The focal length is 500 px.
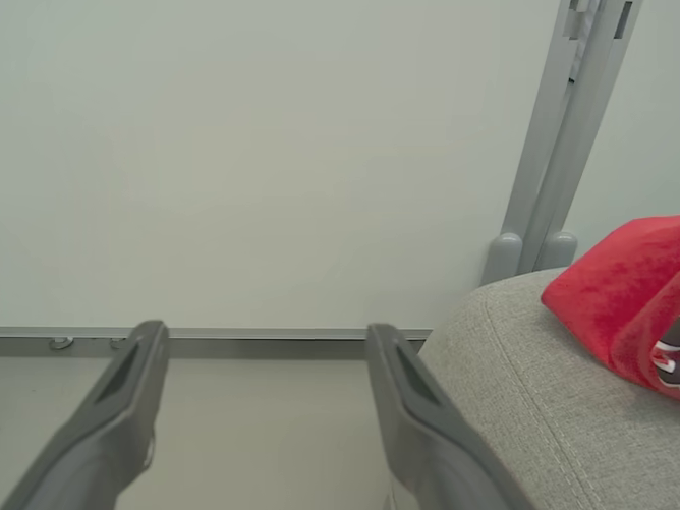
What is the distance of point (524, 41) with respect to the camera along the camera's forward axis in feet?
1.901

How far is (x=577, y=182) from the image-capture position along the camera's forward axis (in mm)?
664

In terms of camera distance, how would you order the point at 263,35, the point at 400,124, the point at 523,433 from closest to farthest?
the point at 523,433 → the point at 263,35 → the point at 400,124

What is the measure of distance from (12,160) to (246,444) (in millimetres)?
474

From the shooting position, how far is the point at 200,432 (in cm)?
64.8

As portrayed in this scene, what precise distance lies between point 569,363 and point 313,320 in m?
0.450

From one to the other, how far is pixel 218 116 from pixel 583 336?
0.436 meters

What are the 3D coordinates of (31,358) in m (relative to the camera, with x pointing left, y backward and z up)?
(0.510, -0.741, -0.171)

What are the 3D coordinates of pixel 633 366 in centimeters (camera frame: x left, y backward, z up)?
(-15.6, -29.2, -6.1)

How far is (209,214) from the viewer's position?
0.633 m

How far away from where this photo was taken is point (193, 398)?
0.701m

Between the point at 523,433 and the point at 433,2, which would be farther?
the point at 433,2

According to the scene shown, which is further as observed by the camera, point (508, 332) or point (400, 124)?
point (400, 124)

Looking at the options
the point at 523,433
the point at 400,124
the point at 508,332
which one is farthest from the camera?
the point at 400,124

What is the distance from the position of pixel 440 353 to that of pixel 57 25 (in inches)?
20.05

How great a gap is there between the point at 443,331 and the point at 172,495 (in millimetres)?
392

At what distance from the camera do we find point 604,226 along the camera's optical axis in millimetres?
699

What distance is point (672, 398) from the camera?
28.3 centimetres

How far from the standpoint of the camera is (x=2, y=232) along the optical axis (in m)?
0.611

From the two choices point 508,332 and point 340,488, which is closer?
point 508,332

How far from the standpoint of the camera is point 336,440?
25.91 inches

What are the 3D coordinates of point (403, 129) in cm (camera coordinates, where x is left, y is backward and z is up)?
(-7.0, -61.0, 14.3)

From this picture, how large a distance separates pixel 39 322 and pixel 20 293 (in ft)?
0.179
